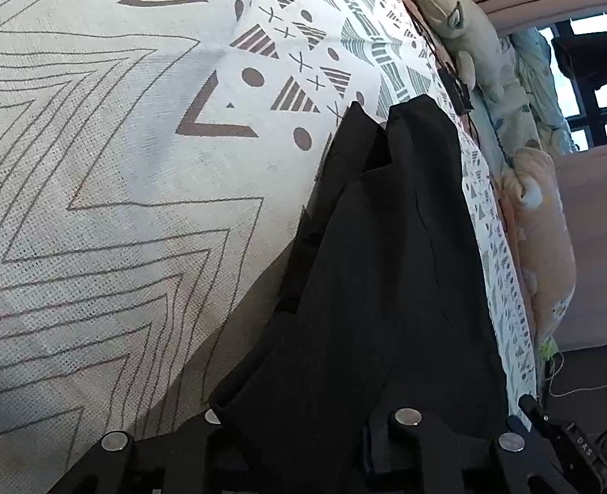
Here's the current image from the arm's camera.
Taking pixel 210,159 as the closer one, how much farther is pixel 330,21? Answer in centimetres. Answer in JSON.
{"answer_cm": 14.9}
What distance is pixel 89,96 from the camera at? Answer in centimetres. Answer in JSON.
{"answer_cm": 8.8}
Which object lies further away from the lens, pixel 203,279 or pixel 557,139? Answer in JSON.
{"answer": "pixel 557,139"}
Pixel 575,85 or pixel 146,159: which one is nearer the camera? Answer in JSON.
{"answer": "pixel 146,159"}
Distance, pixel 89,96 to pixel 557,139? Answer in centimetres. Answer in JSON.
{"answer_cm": 198.6}
